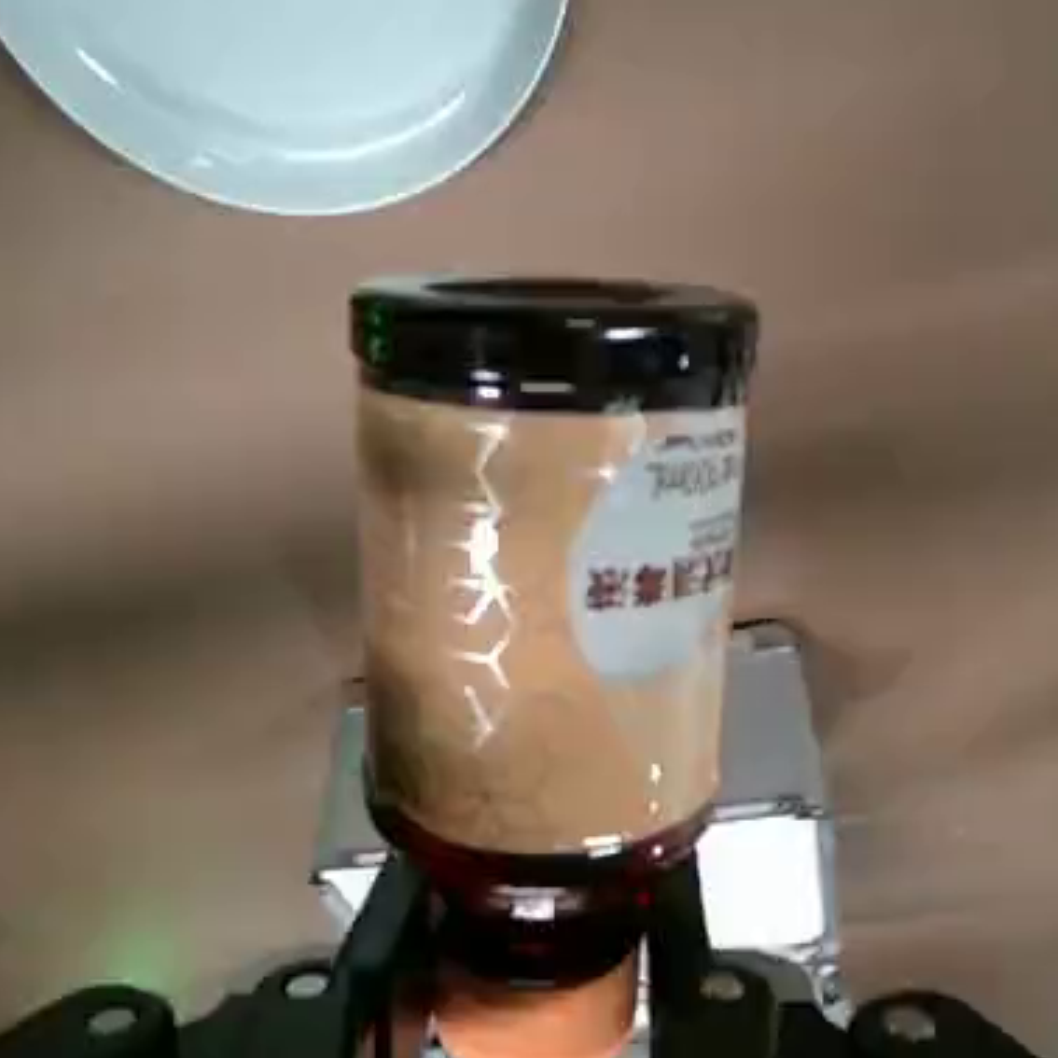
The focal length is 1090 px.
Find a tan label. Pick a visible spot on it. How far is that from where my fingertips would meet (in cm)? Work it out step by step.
Where the fingertips would meet: pixel (546, 896), depth: about 15.6 cm
Tan label: pixel (508, 740), depth: about 11.6 cm
Ahead = object depth - fingertip depth = 11.6 - 15.6 = -4.0 cm
Right of the fingertips: about -0.2 cm
Down from the fingertips: about -3.0 cm
Total distance = sqrt(ahead^2 + right^2 + down^2) = sqrt((-4.0)^2 + (-0.2)^2 + (-3.0)^2) = 5.0 cm
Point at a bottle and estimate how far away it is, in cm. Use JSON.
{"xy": [547, 424], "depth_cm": 10.4}
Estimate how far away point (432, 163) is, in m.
0.373
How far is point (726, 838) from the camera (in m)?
0.506
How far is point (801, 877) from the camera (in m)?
0.540
